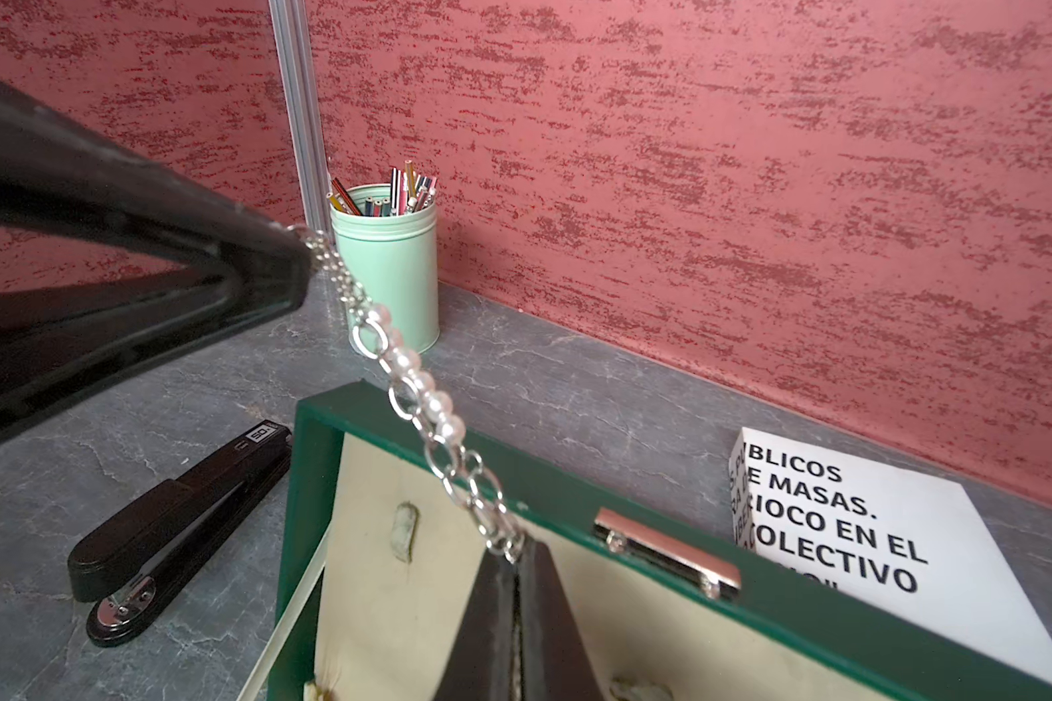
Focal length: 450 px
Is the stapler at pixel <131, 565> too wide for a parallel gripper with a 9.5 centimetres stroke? Nope
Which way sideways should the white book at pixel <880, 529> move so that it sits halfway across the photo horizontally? Left
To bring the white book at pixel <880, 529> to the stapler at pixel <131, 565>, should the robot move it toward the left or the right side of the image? Left
